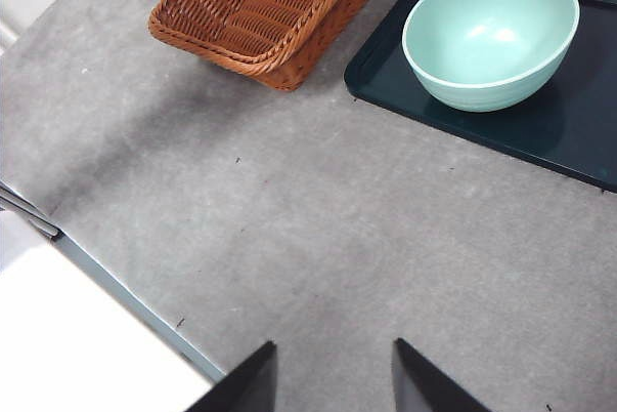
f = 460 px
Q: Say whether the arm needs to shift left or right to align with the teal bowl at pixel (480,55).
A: right
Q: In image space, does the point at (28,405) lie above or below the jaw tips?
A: below
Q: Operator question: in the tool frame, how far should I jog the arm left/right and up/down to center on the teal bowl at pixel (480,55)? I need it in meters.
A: 0.123 to the right / 0.079 up
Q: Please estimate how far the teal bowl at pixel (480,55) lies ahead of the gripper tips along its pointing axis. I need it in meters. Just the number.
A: 0.312
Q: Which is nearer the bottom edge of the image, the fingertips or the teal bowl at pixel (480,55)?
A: the fingertips
